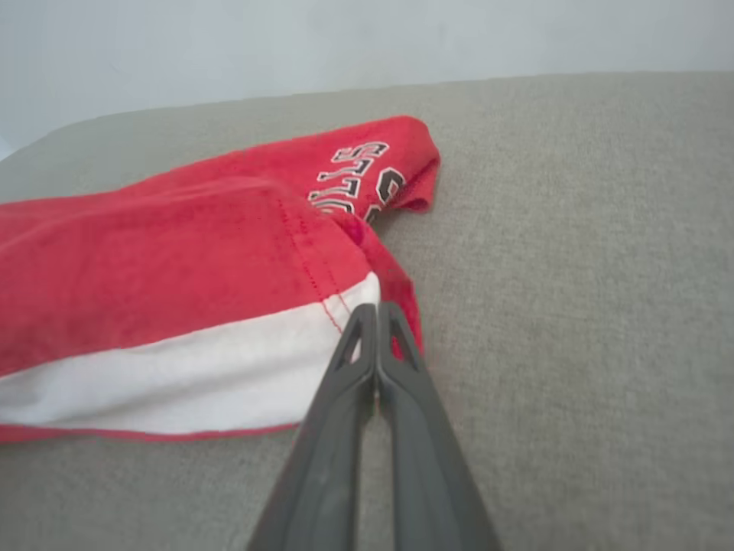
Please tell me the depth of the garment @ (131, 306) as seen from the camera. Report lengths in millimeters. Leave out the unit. 134
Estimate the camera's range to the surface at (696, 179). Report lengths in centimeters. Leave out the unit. 17.0
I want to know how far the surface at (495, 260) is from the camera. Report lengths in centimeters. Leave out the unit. 16.2
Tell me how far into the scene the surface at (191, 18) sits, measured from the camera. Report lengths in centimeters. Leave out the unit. 55.8
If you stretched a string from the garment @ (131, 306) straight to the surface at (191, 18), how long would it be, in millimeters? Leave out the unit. 587
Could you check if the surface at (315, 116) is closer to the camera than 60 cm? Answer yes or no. Yes.
